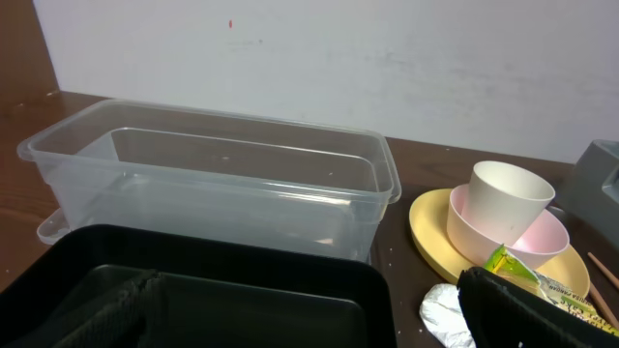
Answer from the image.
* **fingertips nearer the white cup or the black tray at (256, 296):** The black tray.
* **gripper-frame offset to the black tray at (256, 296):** Left 1.9 inches, down 5.7 inches, forward 5.1 inches.
